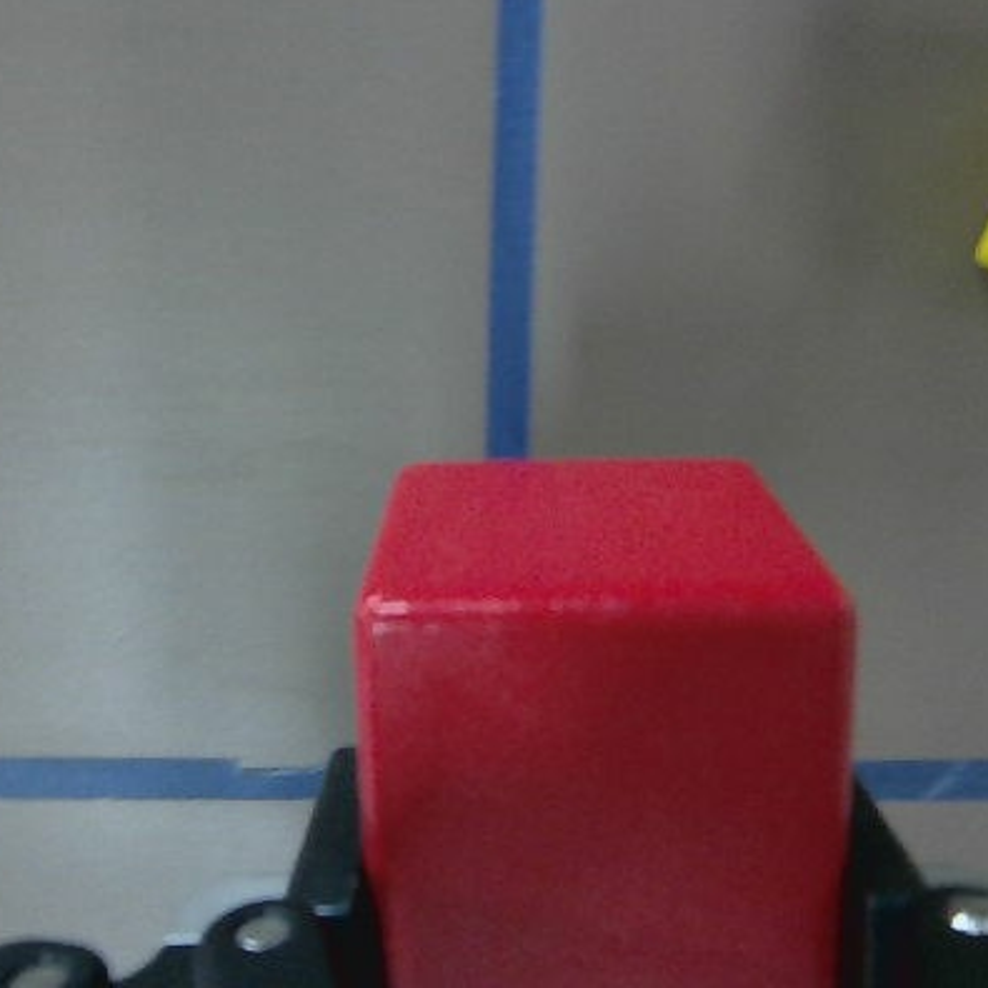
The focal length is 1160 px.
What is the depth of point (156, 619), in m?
0.271
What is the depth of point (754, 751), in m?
0.132
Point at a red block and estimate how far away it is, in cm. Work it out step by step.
Position in the image: (609, 649)
Opposite edges: (361, 724), (849, 724)
Size in pixels = 849 - 361 = 488 px
True size ≈ 5.6 cm
Depth = focal length * true size / size in pixels = 1160 * 5.6 / 488 = 13.3 cm
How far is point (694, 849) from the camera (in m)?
0.133
